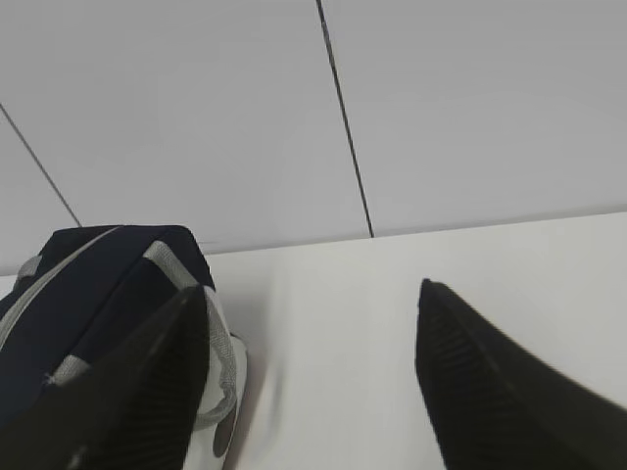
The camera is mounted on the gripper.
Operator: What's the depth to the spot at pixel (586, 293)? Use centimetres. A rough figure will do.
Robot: Roughly 48 centimetres.
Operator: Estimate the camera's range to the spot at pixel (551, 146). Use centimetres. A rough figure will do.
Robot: 51 centimetres from the camera.
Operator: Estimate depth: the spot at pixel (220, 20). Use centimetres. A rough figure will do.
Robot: It's about 48 centimetres away.
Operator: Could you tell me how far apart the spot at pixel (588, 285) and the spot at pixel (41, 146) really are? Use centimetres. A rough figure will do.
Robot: It comes to 65 centimetres.
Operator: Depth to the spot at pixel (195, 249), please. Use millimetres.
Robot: I'd say 423 millimetres.
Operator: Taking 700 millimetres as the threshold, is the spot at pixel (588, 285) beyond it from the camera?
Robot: No.
